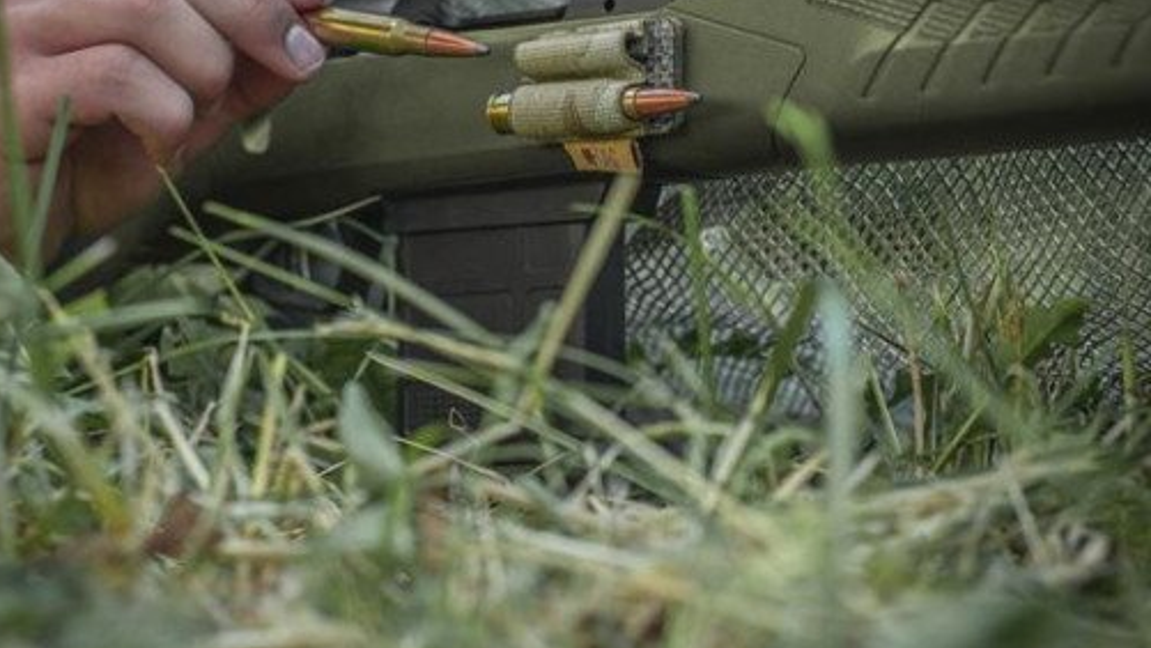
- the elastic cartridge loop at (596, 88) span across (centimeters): 5
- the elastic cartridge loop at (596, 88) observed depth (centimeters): 104
